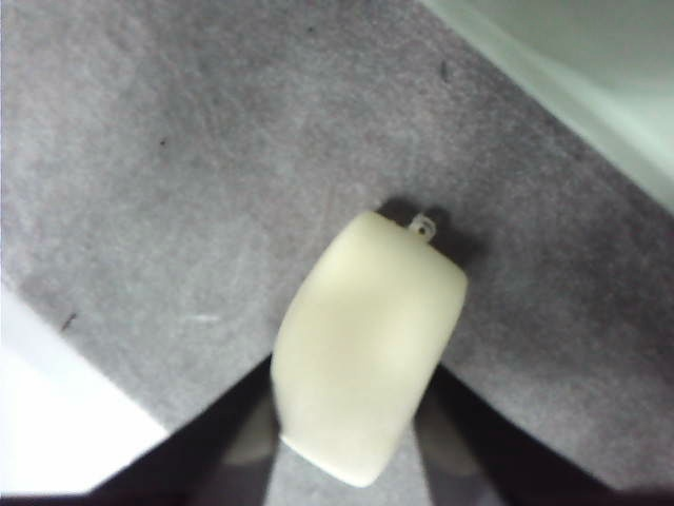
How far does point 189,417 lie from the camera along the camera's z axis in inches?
5.94

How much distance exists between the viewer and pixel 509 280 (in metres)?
0.122

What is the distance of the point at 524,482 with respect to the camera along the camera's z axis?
0.068 meters

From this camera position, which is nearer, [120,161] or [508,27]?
[508,27]

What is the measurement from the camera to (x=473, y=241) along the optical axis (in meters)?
0.122

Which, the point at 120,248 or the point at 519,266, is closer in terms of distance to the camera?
the point at 519,266

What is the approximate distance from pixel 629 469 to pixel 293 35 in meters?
0.143

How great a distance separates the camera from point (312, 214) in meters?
0.129

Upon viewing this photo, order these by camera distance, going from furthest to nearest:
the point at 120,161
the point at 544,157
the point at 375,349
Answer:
the point at 120,161 > the point at 544,157 > the point at 375,349

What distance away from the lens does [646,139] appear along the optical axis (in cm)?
10.8

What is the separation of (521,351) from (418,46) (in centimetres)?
8.2

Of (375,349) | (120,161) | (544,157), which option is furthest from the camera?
(120,161)

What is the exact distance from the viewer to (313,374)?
0.312ft

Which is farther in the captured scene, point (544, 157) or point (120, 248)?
point (120, 248)

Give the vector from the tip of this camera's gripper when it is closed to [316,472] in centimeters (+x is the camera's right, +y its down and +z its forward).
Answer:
(-1.0, 3.8, 2.2)

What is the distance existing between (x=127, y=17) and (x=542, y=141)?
11.3cm

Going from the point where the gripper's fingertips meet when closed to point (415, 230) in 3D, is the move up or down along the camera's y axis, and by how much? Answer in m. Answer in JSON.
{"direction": "up", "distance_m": 0.035}

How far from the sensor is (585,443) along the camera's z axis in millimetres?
126

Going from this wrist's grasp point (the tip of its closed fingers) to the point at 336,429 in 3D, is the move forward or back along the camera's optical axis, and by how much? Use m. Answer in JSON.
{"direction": "back", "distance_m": 0.028}

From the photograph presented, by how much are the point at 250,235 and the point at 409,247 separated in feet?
0.172

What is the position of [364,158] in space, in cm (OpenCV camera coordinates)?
(0.5, -2.4, 12.3)

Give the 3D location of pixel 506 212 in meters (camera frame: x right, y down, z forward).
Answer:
(0.040, -0.010, 0.119)

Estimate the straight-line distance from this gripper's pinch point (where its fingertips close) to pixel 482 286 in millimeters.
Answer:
40

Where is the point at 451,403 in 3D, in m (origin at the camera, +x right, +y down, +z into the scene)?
(0.020, 0.029, 0.092)

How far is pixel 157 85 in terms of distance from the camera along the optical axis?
0.430 feet

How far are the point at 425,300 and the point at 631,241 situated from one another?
57 mm
